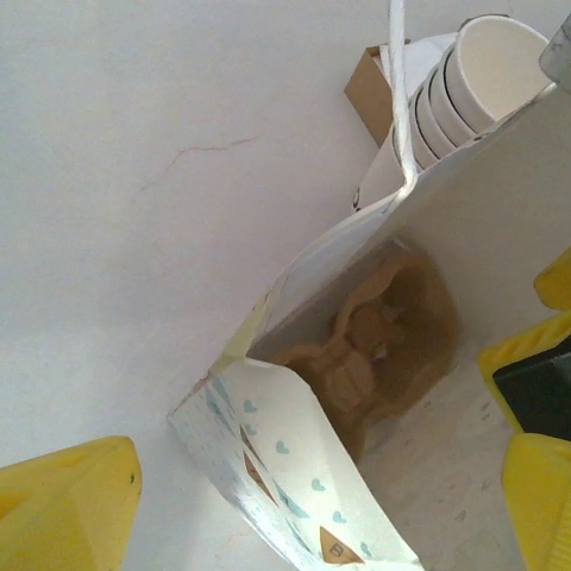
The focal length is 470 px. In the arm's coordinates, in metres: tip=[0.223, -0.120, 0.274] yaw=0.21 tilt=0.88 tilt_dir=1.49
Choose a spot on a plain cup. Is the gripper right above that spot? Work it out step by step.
Plain cup: at (494, 74)
Spot straight below the gripper: (199, 469)
Gap right in the image ~ 0.130 m
Gap up in the image ~ 0.206 m
Image right, in the arm's axes = (cos(yaw), sin(yaw)) = (cos(0.21), sin(0.21)) = (0.978, 0.208)
Image up, in the arm's axes = (-sin(yaw), cos(yaw)) = (-0.208, 0.978)
Move = gap right * image right + gap up * image up = 0.130 * (0.978, 0.208) + 0.206 * (-0.208, 0.978) = (0.084, 0.229) m
New position = tip + move = (0.223, -0.120) + (0.084, 0.229) = (0.307, 0.109) m
Length of the move = sqrt(0.084**2 + 0.229**2) = 0.244 m
Lined up (within 0.02 m)? 0.244 >= 0.02, so no
